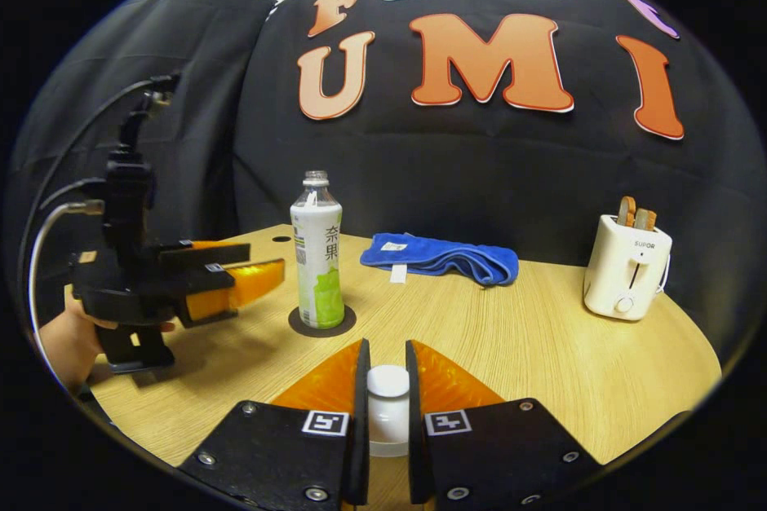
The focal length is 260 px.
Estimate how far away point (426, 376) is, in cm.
10.4
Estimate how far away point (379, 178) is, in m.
0.608
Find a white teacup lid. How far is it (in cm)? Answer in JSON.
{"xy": [388, 381], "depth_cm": 10.2}
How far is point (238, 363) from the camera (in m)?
0.213
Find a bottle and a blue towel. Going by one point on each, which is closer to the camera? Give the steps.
Bottle: at (316, 263), depth ≈ 28.0 cm
Blue towel: at (443, 255), depth ≈ 47.6 cm
Depths: 28.0 < 47.6
Closer to the camera: bottle
